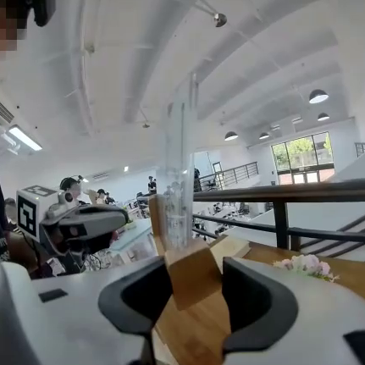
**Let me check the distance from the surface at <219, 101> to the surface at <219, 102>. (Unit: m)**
approx 0.083 m

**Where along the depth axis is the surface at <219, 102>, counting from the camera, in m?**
Depth: 4.230 m.

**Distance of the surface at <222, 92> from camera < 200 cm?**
no

